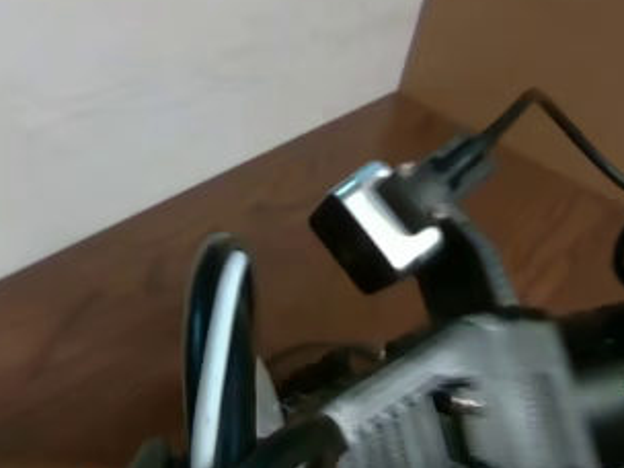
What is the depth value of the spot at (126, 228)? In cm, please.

Approximately 66.5 cm

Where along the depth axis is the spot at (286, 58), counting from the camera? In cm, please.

Approximately 75.4 cm

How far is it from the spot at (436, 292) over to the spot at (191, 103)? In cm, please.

Approximately 47.5 cm

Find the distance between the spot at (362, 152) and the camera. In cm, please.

Approximately 86.9 cm

